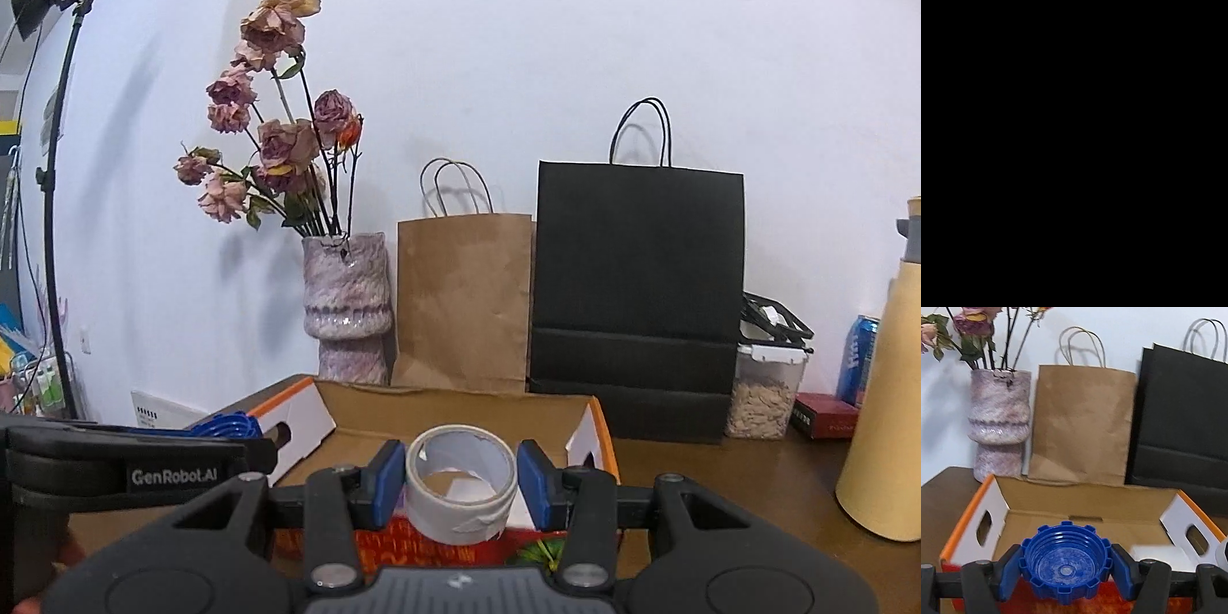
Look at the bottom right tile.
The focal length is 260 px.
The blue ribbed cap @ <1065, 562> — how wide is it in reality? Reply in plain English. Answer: The width of the blue ribbed cap @ <1065, 562> is 4.9 centimetres.
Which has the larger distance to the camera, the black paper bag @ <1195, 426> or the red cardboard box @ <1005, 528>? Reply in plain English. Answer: Of the black paper bag @ <1195, 426> and the red cardboard box @ <1005, 528>, the one with the larger depth is the black paper bag.
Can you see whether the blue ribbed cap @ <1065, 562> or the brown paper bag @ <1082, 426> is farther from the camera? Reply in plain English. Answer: Of the pair the blue ribbed cap @ <1065, 562> and the brown paper bag @ <1082, 426>, the one farther out is the brown paper bag.
